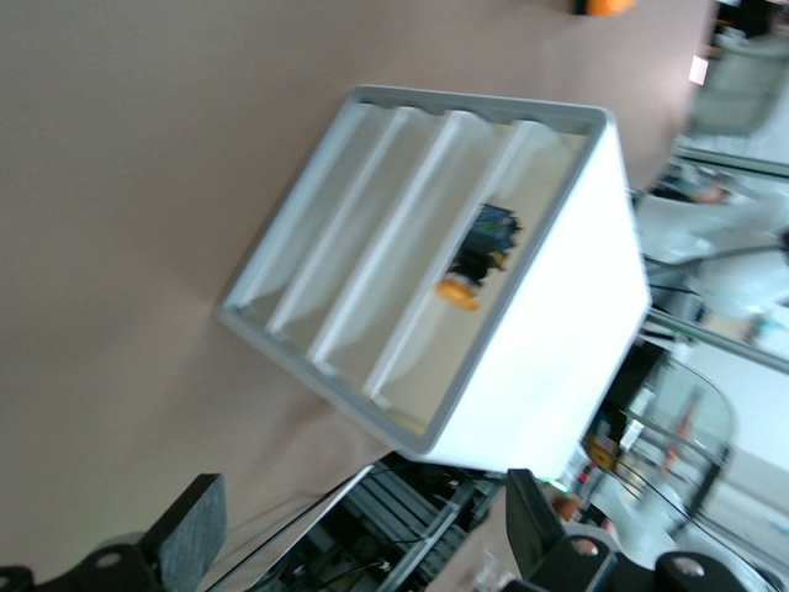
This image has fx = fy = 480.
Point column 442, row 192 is 16.3 centimetres above the table.
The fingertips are 34.8 centimetres off the table.
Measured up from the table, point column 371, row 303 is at 16.3 centimetres.
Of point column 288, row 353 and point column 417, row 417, point column 288, row 353 is lower.
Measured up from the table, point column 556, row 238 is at 28.6 centimetres.
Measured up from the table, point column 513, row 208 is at 23.8 centimetres.
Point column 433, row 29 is 0.0 centimetres above the table.
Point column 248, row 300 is 2.4 centimetres above the table.
